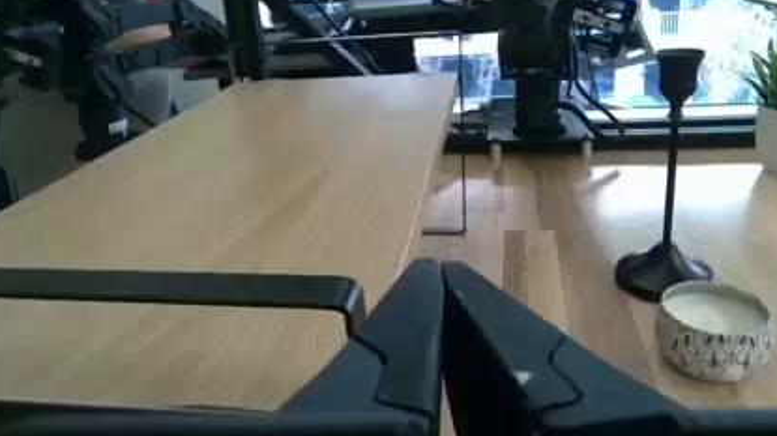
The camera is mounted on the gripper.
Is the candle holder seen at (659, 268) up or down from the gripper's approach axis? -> down
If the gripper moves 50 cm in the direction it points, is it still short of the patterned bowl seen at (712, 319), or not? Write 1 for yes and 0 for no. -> 0
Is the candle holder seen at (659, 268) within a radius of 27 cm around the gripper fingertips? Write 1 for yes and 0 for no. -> 0
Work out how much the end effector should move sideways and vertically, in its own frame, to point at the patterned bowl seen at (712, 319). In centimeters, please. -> right by 18 cm, then down by 15 cm
